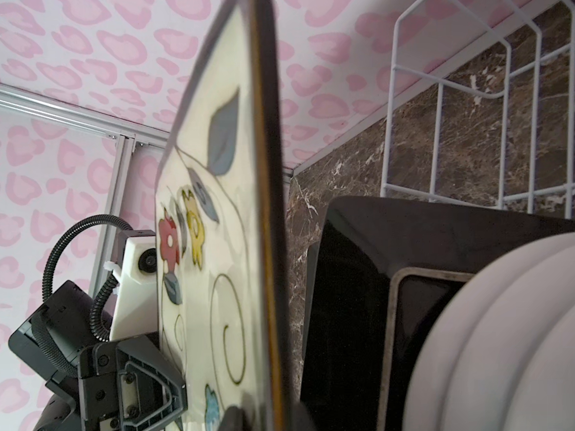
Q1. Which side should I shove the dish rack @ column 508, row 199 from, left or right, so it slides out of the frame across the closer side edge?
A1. left

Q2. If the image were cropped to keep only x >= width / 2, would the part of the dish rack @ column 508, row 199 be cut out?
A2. no

